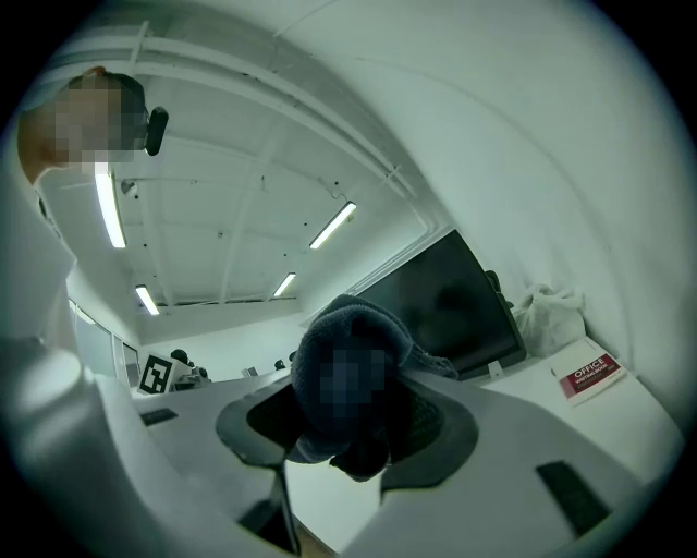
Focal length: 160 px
Q1. How far does the monitor at x=453, y=299 lie from the point of view of this shot? No need to be exact.
A1. 0.4 m

Q2. Please report how much more distance separates the camera from the spot at pixel x=267, y=189 than from the spot at pixel x=292, y=145. No need to be exact.
A2. 0.4 m

Q3. Estimate how far from the lens the spot at pixel x=239, y=241 is. No need to be exact.
A3. 2.7 m

